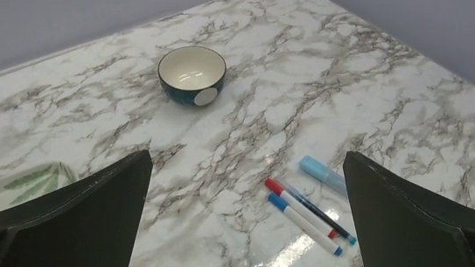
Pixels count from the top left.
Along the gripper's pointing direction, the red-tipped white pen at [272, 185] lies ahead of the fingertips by 17 centimetres.
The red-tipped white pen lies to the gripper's right.
